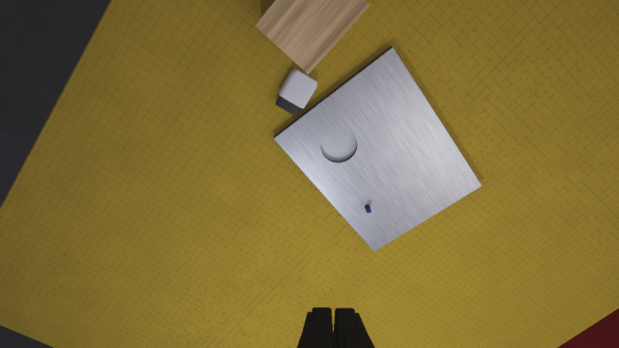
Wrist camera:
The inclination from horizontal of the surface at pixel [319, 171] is 0 degrees.
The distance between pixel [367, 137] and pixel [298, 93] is 9.8 centimetres.
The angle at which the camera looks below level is 64 degrees.
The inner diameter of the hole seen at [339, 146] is 4.4 centimetres.
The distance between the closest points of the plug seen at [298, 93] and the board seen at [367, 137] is 0.4 centimetres.
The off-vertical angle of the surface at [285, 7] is 90 degrees.
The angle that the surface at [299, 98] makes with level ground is 1 degree.
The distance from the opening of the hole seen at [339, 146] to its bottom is 0.6 centimetres.
